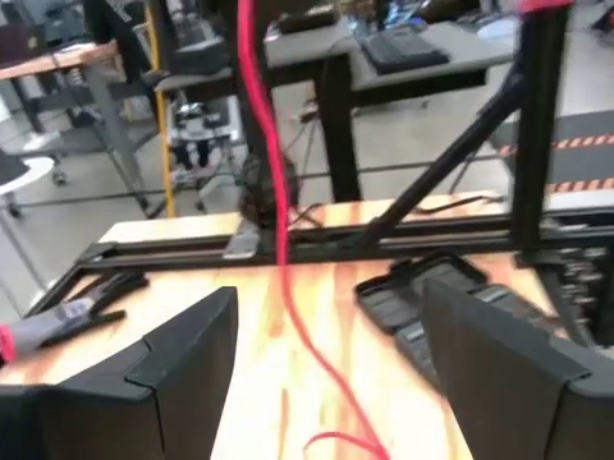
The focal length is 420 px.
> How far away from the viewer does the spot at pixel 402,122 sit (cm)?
335.0 cm
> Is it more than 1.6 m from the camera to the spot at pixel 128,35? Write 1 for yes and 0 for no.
1
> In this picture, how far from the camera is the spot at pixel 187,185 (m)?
2.932 m
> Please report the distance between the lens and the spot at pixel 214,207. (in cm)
256.8 cm
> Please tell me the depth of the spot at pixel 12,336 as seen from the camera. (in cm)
54.7 cm
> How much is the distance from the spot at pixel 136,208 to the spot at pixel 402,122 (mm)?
2142 mm
